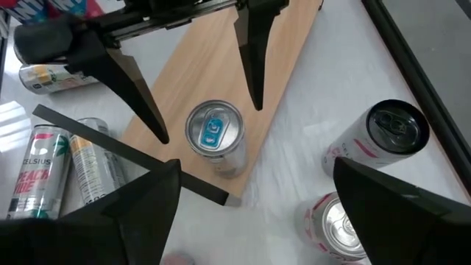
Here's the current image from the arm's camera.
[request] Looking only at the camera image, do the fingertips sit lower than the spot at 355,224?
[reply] no
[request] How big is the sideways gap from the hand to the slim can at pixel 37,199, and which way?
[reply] 11.5 inches left
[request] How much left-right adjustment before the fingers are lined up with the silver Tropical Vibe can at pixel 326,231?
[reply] 3.1 inches right
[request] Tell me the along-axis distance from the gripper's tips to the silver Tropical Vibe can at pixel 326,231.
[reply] 3.3 inches
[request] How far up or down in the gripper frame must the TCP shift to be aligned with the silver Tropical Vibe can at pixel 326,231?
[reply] 4.5 inches down
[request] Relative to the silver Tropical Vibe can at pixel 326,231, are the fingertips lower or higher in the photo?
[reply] higher
